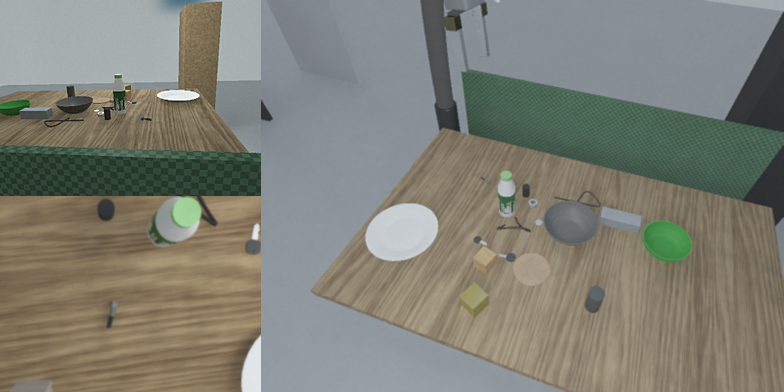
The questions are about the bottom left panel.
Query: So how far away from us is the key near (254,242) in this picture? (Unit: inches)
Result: 22 in.
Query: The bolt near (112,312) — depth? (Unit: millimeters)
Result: It's about 551 mm away.
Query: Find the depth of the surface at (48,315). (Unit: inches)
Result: Depth: 22 in.
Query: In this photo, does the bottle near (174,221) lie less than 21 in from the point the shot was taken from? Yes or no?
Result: Yes
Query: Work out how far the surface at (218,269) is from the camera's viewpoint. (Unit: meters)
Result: The surface at (218,269) sits about 0.57 m away.
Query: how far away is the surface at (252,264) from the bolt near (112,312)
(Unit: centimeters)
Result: Close to 22 cm.
